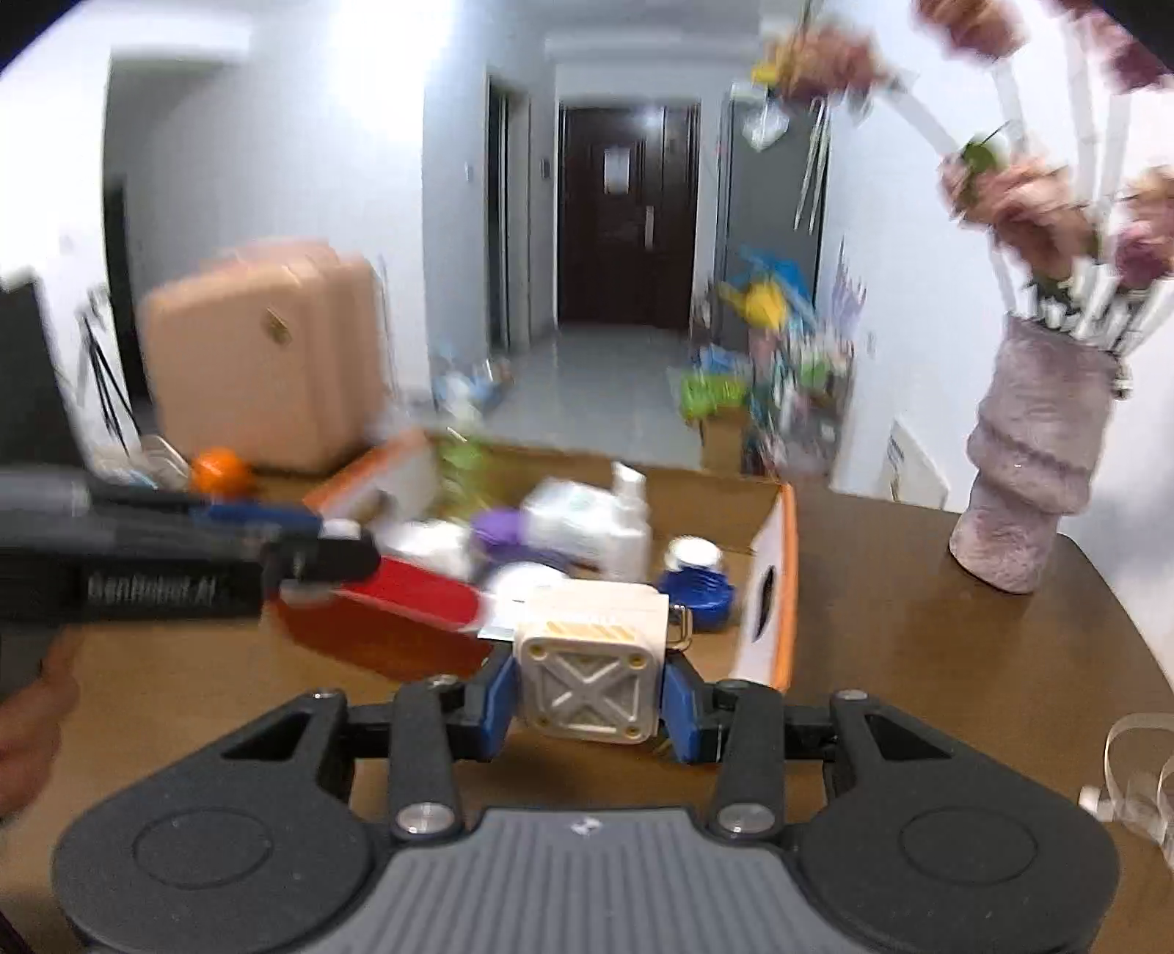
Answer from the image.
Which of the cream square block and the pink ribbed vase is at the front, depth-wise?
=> the cream square block
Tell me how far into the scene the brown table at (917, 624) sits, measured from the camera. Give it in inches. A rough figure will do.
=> 15 inches
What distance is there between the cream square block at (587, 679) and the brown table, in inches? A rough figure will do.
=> 14 inches
